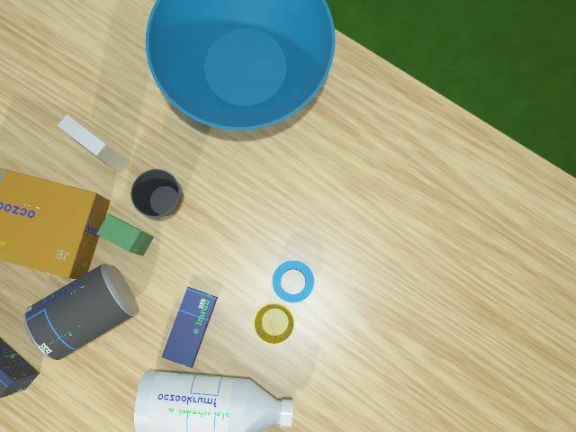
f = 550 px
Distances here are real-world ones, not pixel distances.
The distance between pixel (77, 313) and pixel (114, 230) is 103 millimetres.
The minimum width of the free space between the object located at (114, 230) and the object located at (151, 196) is 18 millimetres.
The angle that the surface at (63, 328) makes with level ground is 20°.
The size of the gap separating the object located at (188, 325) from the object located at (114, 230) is 72 millimetres.
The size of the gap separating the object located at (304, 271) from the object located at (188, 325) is 72 millimetres.
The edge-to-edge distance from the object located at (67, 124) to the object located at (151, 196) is 42 millimetres.
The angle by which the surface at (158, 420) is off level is 25°.
